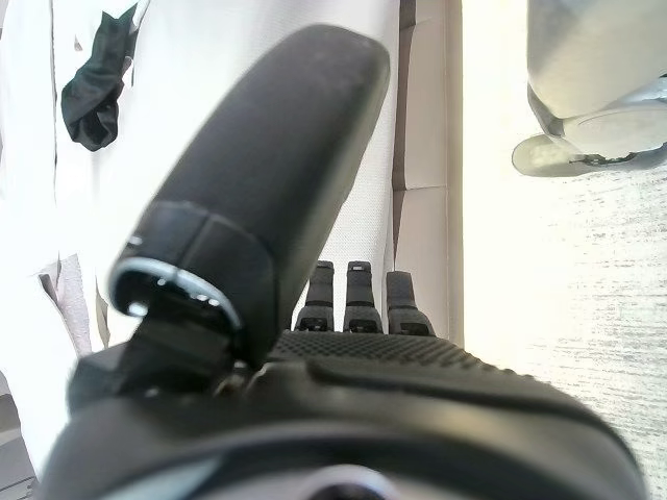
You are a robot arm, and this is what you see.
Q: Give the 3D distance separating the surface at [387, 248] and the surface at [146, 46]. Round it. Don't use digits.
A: fifty-one centimetres
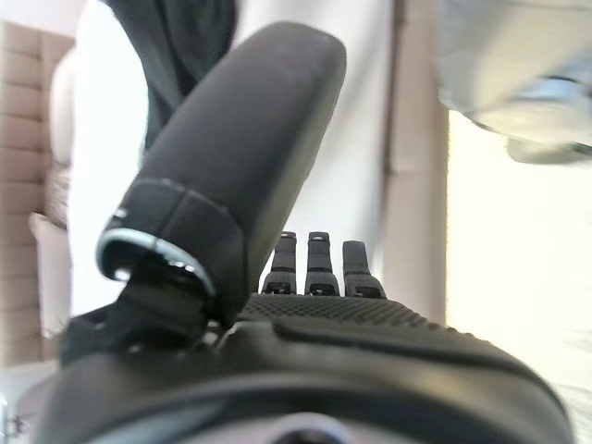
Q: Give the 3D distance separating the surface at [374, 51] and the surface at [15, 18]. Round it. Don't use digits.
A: two hundred forty-five centimetres
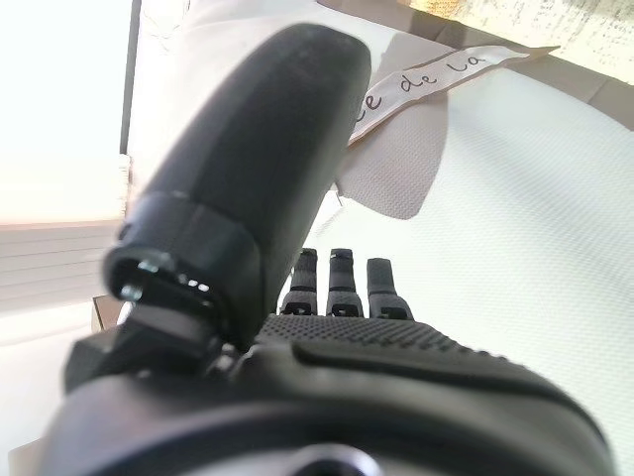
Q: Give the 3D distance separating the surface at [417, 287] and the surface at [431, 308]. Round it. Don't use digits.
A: two centimetres
